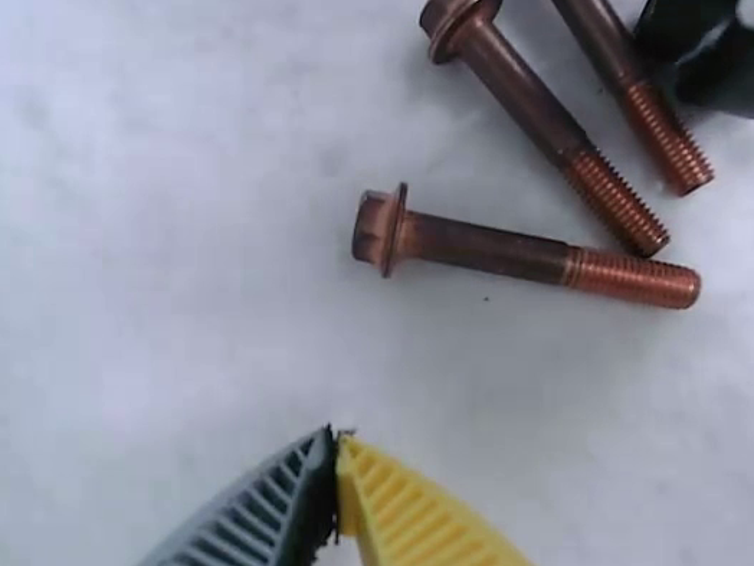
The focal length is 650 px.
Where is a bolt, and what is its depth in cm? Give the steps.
Location: (523, 259)
Endpoints: (358, 219), (647, 305)
Span in pixels = sqrt((647 - 358)^2 + (305 - 219)^2) = 302 px
True span: about 6.5 cm
Depth = focal length * true span / span in pixels = 650 * 6.5 / 302 = 14.0 cm
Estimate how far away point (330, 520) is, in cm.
12.1
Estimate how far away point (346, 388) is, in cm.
14.6
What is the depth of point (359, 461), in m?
0.118
